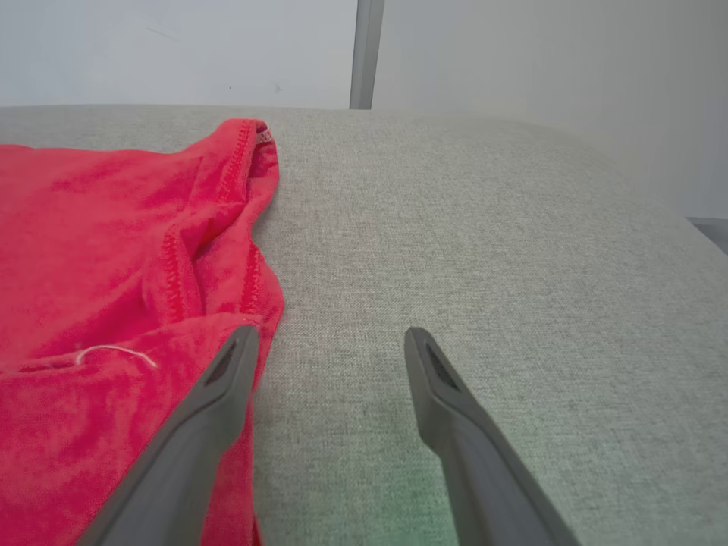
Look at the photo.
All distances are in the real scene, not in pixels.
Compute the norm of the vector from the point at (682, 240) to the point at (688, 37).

about 0.55 m

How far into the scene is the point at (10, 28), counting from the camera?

about 0.38 m

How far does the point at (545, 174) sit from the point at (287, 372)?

about 0.23 m

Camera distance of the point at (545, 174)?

about 0.27 m

